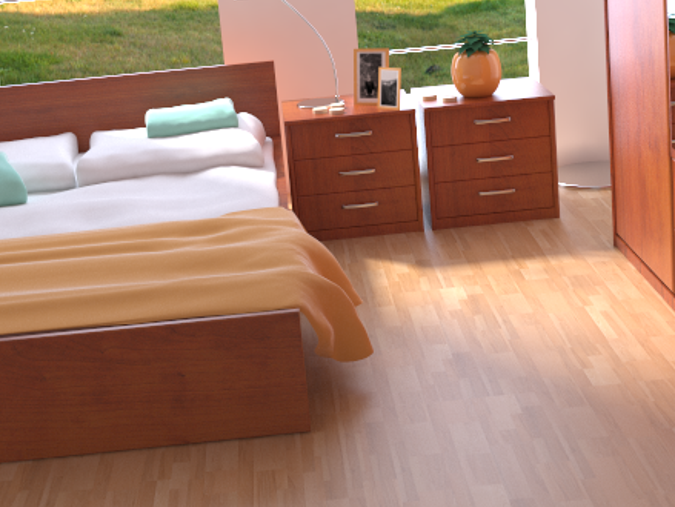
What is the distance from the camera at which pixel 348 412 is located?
326 centimetres

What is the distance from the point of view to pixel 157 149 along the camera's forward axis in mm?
4425

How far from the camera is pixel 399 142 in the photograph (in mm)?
4550

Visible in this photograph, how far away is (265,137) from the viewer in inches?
188

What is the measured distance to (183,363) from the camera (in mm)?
3106

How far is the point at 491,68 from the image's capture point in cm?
454

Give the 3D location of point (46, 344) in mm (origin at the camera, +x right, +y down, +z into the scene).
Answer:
(-653, 205, 3071)

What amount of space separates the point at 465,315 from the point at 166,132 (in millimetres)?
1321

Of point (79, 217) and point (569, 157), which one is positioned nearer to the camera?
point (79, 217)

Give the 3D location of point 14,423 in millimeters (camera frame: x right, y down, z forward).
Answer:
(-736, 386, 3121)

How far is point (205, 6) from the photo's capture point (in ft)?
23.4

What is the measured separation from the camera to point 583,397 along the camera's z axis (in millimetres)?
3235

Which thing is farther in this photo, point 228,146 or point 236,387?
point 228,146

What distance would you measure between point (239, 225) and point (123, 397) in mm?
677

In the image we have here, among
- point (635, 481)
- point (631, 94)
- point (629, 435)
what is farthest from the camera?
point (631, 94)

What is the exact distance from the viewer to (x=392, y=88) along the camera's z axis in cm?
451

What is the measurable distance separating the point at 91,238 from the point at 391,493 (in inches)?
48.1

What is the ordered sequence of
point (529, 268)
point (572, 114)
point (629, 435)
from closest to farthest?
point (629, 435), point (529, 268), point (572, 114)

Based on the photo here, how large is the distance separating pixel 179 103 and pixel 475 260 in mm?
1312

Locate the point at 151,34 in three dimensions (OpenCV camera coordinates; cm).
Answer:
(-99, -116, 715)

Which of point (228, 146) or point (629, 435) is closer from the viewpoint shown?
point (629, 435)

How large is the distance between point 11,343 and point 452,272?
157 cm

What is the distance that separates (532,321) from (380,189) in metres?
1.02
